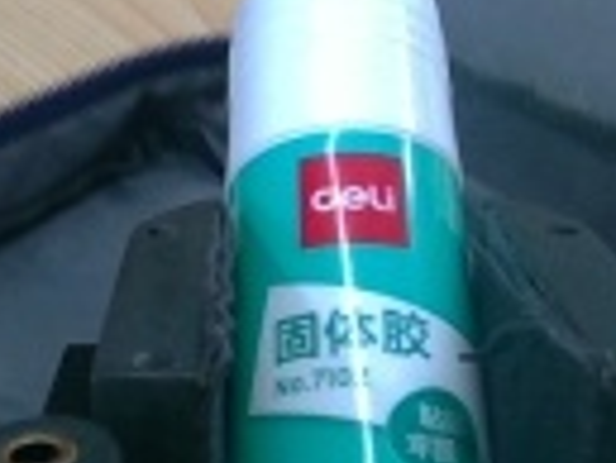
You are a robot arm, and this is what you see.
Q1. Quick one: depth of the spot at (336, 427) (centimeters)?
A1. 9 cm

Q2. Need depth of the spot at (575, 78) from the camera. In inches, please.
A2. 8 in

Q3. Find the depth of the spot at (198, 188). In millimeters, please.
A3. 242 mm

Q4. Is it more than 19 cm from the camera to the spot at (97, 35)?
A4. yes

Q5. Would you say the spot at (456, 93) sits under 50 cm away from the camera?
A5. yes

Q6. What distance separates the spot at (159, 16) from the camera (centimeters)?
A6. 30 cm

